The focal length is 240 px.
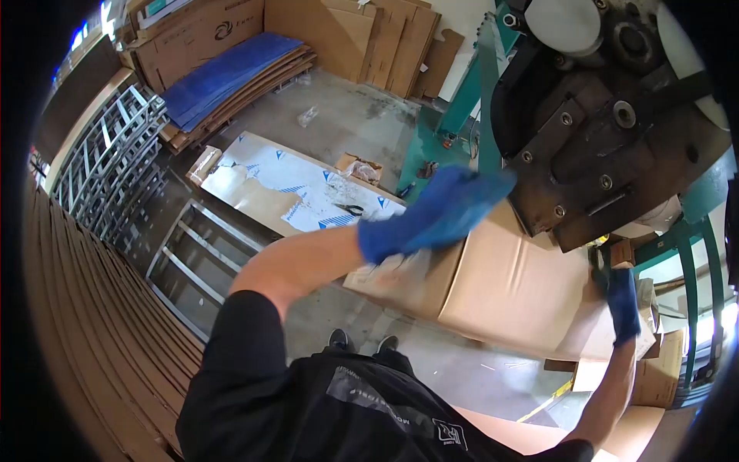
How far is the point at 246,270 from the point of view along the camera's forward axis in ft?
0.811

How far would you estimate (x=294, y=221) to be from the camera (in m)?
1.187

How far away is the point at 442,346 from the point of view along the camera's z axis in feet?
4.198

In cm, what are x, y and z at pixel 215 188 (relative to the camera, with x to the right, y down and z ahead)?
(-102.2, -26.6, 116.3)

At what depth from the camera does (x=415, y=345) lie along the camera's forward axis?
1252mm

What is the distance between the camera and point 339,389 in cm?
20.8

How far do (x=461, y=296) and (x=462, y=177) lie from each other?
109 millimetres

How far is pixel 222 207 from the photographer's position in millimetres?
1273

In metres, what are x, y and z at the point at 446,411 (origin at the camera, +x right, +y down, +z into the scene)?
(0.094, 0.264, 0.264)

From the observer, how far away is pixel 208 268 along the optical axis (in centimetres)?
106.6

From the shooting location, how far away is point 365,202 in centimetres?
128.8

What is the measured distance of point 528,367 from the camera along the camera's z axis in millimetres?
1341

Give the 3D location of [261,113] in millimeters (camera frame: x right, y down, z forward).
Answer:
(-1028, -1007, 1630)
